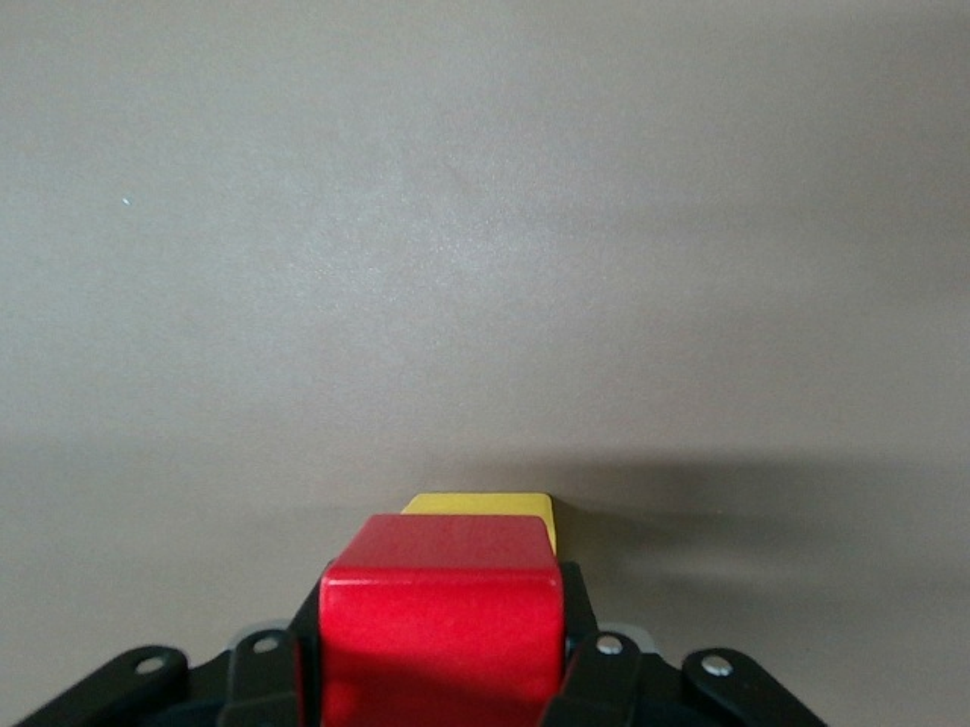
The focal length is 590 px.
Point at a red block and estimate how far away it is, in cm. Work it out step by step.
Location: (443, 627)
Endpoints: (320, 620), (563, 620)
Size in the image = 563 - 320 = 243 px
Physical size ≈ 4.8 cm
Distance = focal length × physical size / size in the image = 590 × 4.8 / 243 = 11.7 cm
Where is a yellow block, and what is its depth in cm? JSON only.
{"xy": [429, 503], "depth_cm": 20.7}
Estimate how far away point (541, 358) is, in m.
0.21
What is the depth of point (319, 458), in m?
0.22
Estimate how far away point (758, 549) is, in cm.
21.0
